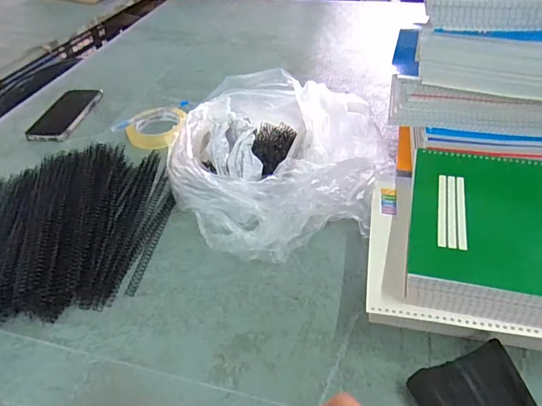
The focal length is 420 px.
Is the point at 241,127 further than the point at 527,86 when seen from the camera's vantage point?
Yes

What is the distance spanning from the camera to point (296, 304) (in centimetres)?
47.5

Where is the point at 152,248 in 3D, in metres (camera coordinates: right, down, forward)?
(-0.153, 0.060, 0.551)

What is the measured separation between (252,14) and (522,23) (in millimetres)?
955

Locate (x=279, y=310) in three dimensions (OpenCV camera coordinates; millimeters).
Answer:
(10, 120, 471)

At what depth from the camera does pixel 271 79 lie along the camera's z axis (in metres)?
0.71

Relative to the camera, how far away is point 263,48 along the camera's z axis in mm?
1055

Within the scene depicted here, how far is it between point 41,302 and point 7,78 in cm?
126.8

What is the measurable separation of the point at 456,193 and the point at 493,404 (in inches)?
8.03

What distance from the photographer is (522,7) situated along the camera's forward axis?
1.425 ft

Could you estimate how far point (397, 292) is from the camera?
40.0 centimetres

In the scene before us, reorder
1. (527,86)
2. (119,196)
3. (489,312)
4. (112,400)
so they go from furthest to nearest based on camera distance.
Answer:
1. (119,196)
2. (527,86)
3. (112,400)
4. (489,312)

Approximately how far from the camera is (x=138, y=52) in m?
1.09

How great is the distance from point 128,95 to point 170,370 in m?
0.64

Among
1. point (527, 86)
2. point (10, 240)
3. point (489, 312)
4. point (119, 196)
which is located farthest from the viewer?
point (119, 196)

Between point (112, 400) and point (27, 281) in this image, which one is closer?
point (112, 400)

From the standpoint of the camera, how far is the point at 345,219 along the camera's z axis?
560 millimetres

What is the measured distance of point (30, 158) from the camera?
2.464ft

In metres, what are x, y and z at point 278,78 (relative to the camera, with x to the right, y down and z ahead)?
(0.013, -0.204, 0.693)

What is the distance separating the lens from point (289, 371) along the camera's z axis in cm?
41.9

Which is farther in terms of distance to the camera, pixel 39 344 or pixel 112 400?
pixel 39 344

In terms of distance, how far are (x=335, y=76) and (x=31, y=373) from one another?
2.458 feet

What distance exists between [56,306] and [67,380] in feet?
0.30
